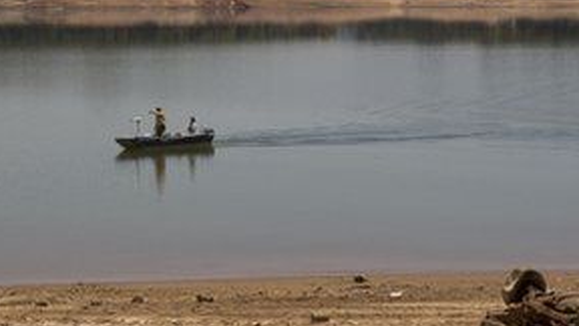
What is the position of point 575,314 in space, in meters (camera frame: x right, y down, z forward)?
(2.74, 1.46, 16.12)

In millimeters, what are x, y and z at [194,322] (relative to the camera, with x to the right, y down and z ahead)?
(-1131, 1895, 19676)

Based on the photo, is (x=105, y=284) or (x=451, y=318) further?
(x=105, y=284)

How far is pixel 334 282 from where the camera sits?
25600 mm

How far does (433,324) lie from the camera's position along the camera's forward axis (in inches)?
778

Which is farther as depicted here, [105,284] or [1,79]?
[1,79]

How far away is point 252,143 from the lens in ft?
167

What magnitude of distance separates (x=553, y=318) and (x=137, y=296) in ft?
26.1

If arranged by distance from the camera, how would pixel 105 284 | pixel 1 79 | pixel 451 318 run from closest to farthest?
pixel 451 318
pixel 105 284
pixel 1 79

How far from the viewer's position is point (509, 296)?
17.3 meters

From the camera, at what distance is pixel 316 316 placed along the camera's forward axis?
794 inches

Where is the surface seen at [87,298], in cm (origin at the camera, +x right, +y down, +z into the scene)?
(-277, 186, 2267)

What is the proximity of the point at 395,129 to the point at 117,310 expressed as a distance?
116ft

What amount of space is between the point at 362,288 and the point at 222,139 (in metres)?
27.4

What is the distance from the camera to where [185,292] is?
24225 millimetres

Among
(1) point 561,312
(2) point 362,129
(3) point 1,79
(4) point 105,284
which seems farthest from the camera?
(3) point 1,79

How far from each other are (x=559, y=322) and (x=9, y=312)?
305 inches

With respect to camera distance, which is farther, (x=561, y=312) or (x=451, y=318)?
(x=451, y=318)

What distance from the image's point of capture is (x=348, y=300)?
2246 centimetres

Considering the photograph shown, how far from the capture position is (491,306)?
21527mm

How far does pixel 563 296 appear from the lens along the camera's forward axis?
55.3 ft

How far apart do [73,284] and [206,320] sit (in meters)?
6.49

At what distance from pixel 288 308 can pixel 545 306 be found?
5396mm
